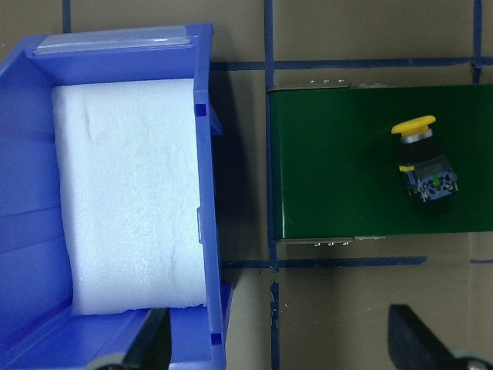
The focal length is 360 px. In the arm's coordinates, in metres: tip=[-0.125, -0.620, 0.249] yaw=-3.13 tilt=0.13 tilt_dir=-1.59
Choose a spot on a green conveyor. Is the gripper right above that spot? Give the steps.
Green conveyor: at (337, 181)
Spot straight below the gripper: (260, 237)
Offset right in the image: about 0.076 m
Offset up in the image: about 0.064 m
Image right, in the arm's axes = (cos(yaw), sin(yaw)) = (cos(-3.13), sin(-3.13)) = (-1.000, -0.012)
Image up, in the arm's axes = (-sin(yaw), cos(yaw)) = (0.012, -1.000)
Move = offset right * image right + offset up * image up = 0.076 * (-1.000, -0.012) + 0.064 * (0.012, -1.000) = (-0.075, -0.065) m
Target = tip + move = (-0.125, -0.620) + (-0.075, -0.065) = (-0.200, -0.685) m
Length of the move = sqrt((-0.075)^2 + (-0.065)^2) = 0.099 m
Lined up (within 0.02 m)? 0.099 >= 0.02, so no
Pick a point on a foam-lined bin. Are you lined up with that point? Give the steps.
Foam-lined bin: at (41, 335)
Spot straight below the gripper: (260, 237)
Offset right in the image: about -0.219 m
Offset up in the image: about -0.081 m
Image right, in the arm's axes = (cos(yaw), sin(yaw)) = (cos(-3.13), sin(-3.13)) = (-1.000, -0.012)
Image up, in the arm's axes = (-sin(yaw), cos(yaw)) = (0.012, -1.000)
Move = offset right * image right + offset up * image up = -0.219 * (-1.000, -0.012) + (-0.081) * (0.012, -1.000) = (0.218, 0.084) m
Target = tip + move = (-0.125, -0.620) + (0.218, 0.084) = (0.093, -0.536) m
Length of the move = sqrt(0.218^2 + 0.084^2) = 0.234 m
Lined up (within 0.02 m)? 0.234 >= 0.02, so no
